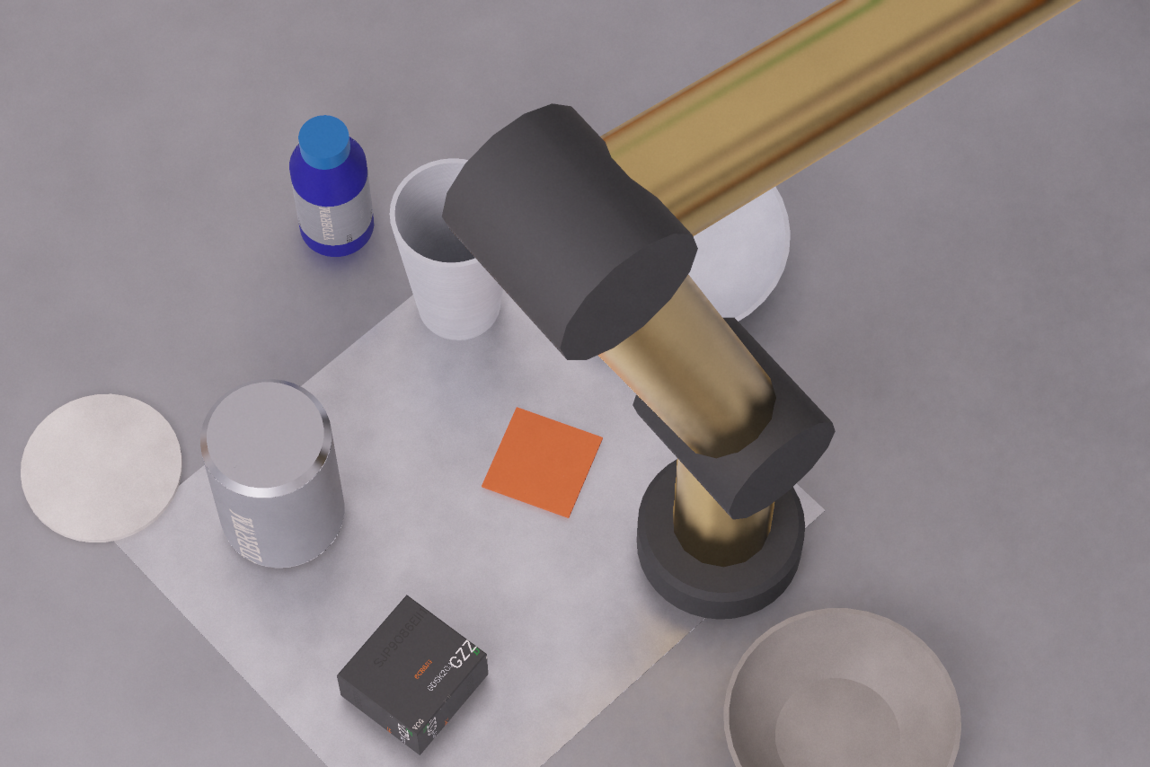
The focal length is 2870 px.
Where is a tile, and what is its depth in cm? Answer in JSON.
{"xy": [542, 462], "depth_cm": 172.2}
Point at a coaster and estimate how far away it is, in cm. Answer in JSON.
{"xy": [101, 468], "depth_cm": 171.9}
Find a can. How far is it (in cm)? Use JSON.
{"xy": [273, 472], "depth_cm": 160.2}
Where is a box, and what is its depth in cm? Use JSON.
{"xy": [412, 674], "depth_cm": 162.9}
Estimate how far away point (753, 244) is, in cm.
177.9
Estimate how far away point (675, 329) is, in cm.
130.5
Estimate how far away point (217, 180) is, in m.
1.813
